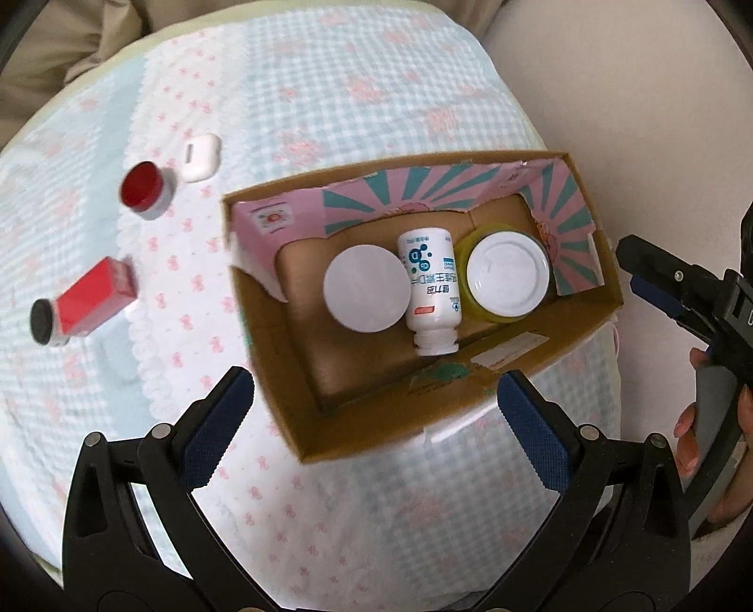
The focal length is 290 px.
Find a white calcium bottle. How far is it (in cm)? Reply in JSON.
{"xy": [429, 292], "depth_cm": 22.8}
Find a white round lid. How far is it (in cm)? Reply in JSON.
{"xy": [366, 287], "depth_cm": 21.1}
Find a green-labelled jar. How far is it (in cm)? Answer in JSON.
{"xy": [511, 273], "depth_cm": 22.5}
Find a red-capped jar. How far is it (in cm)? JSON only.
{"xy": [144, 191], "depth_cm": 22.1}
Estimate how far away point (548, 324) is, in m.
0.236
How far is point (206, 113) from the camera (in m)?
0.257
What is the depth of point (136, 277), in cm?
22.3
